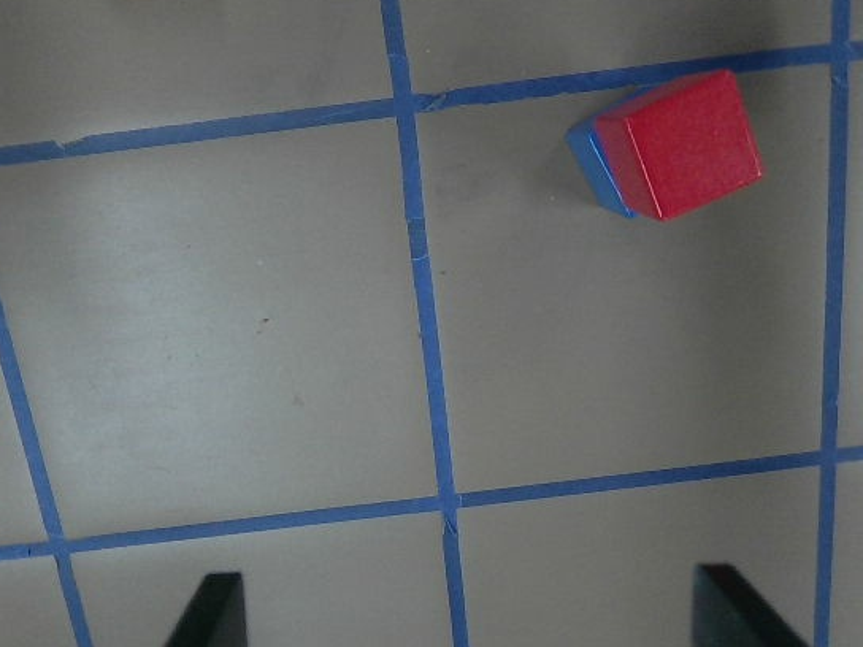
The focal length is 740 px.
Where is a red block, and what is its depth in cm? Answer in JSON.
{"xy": [679, 143], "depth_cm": 31.1}
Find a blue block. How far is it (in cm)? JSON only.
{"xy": [581, 137], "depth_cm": 37.1}
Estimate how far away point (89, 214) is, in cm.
40.7
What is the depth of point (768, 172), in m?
0.408
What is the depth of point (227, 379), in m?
0.433
